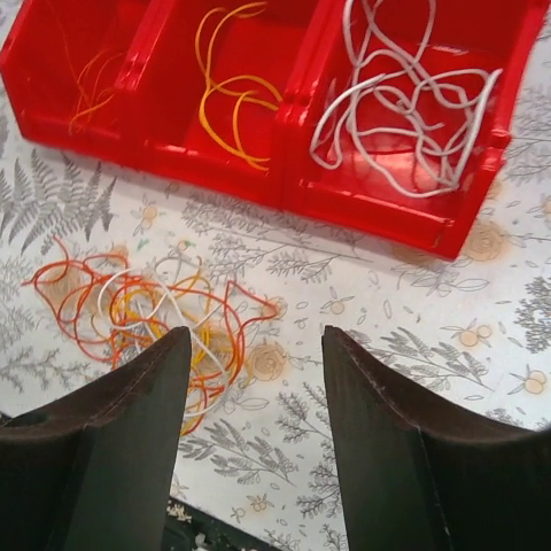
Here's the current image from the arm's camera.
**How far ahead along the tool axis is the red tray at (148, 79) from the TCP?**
I'd say 23 cm.

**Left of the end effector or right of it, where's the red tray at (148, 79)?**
I'd say left.

